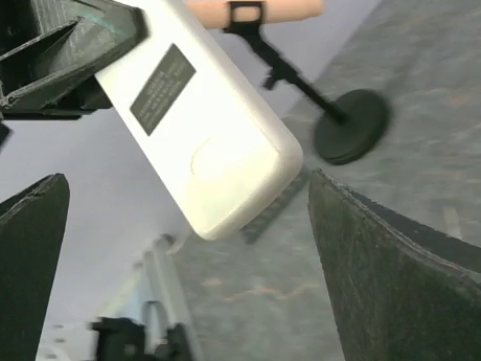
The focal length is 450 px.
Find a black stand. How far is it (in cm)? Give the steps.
Position in the image: (351, 123)
Edges: (226, 28), (375, 145)
Size in pixels = √((375 − 226)² + (145 − 28)²) = 189 px
Real size ≈ 23.3 cm
Distance from the camera = focal length × real size ÷ size in pixels = 450 × 23.3 ÷ 189 = 55.5 cm
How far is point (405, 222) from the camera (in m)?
0.099
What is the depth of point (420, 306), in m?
0.078
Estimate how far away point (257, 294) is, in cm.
56.9
